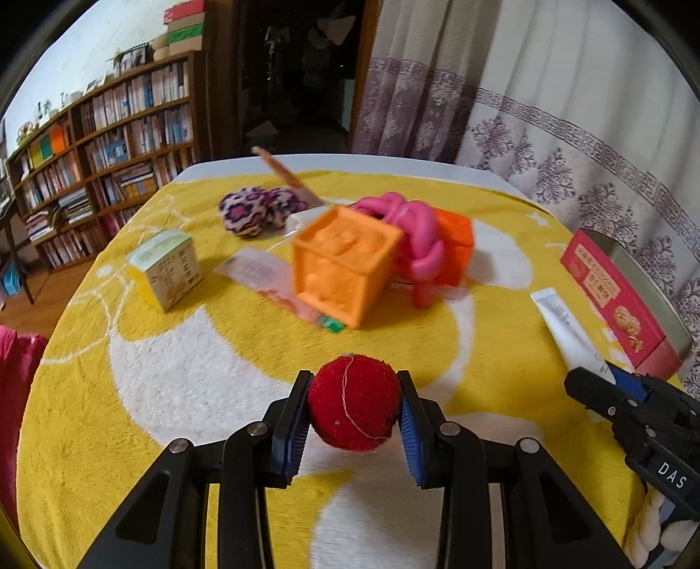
> Tell me how far into the scene the yellow towel @ [197, 363] sits, measured from the camera. (in cm)
15.4 centimetres
> At which pixel can you see a leopard plush, and how far away, in cm?
[256, 210], 23.6 centimetres
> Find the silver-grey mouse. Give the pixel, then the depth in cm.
no silver-grey mouse visible
